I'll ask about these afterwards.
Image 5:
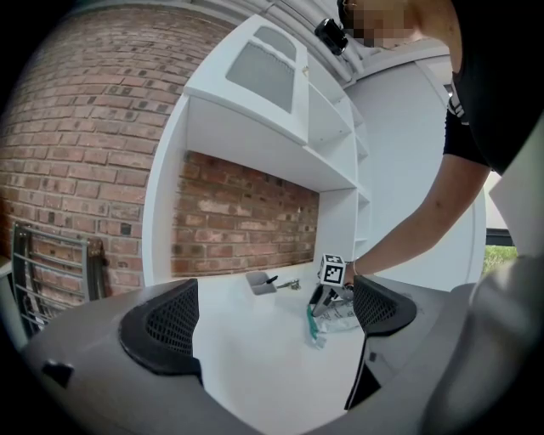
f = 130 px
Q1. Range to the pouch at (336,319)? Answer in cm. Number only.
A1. 28.8

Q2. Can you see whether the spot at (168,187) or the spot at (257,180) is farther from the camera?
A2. spot at (257,180)

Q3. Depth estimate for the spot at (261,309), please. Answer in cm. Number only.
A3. 37.3

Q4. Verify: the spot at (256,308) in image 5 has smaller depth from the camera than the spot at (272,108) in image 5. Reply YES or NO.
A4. NO.

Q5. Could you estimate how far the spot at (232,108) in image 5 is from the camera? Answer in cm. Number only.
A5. 20.0

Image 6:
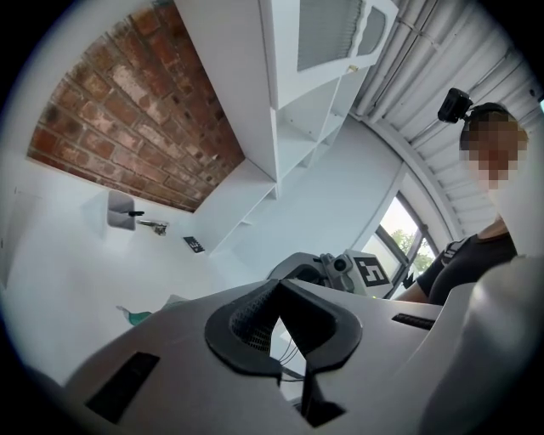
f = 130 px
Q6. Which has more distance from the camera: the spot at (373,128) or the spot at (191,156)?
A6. spot at (373,128)

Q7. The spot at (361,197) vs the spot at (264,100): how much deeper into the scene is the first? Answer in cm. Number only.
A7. 83.3

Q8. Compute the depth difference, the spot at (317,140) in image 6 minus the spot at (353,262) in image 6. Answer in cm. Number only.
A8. 45.1

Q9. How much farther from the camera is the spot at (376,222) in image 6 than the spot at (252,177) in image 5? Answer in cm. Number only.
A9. 45.6

